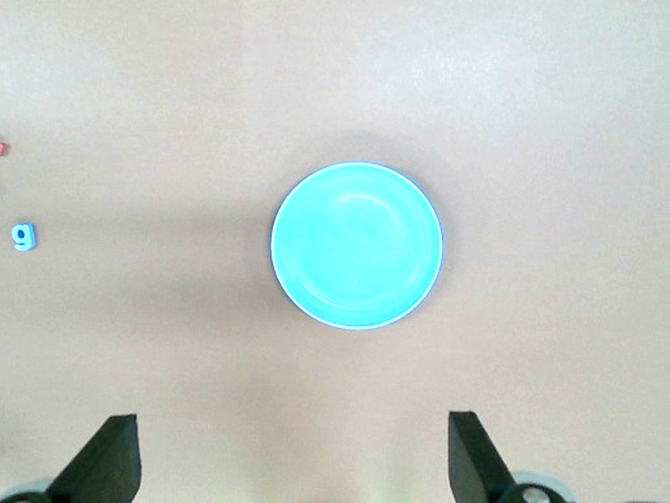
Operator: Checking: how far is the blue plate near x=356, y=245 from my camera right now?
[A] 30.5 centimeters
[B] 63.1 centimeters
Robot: [B] 63.1 centimeters
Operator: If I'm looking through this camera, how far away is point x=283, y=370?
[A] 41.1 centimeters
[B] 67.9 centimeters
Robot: [B] 67.9 centimeters
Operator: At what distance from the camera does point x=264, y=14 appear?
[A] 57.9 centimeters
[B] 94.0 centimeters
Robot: [A] 57.9 centimeters
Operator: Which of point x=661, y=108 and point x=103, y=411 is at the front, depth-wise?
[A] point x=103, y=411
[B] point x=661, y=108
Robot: [B] point x=661, y=108
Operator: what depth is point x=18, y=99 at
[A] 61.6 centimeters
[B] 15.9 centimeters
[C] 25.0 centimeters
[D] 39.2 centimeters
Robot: [A] 61.6 centimeters
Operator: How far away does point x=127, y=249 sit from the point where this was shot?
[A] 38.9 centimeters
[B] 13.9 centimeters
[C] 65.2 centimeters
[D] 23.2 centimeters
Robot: [C] 65.2 centimeters
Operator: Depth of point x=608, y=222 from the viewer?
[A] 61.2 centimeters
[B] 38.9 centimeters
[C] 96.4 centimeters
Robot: [A] 61.2 centimeters
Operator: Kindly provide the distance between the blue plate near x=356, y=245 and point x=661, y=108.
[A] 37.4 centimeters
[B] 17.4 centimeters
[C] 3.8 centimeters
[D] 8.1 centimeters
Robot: [A] 37.4 centimeters
